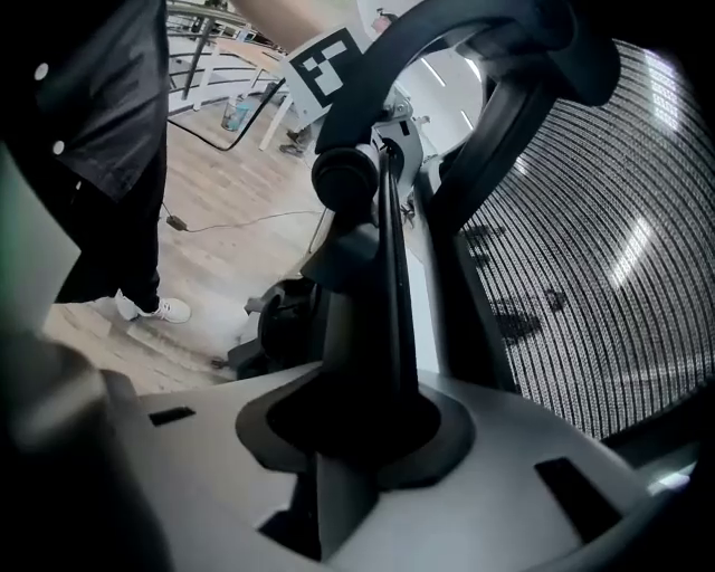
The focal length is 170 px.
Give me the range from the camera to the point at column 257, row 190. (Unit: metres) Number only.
1.127

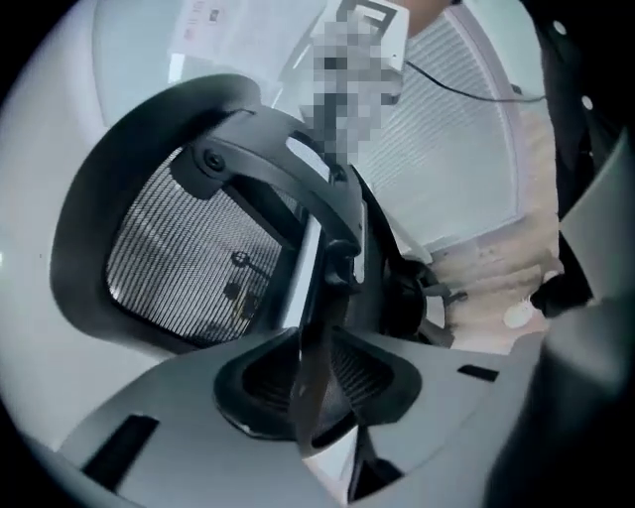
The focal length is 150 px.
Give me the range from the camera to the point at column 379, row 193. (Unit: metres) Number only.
0.679

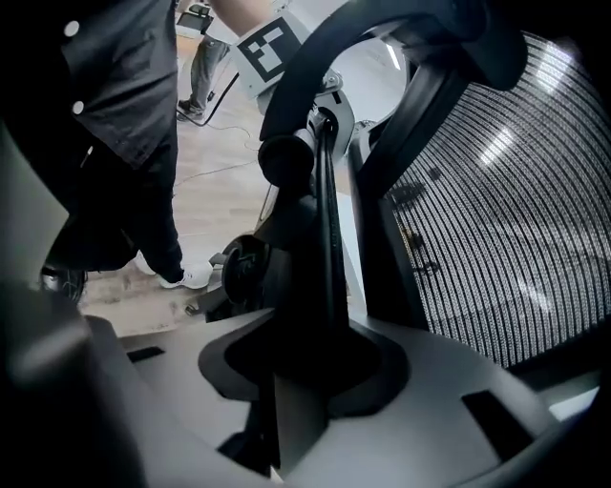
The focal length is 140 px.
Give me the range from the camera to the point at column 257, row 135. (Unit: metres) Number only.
1.490

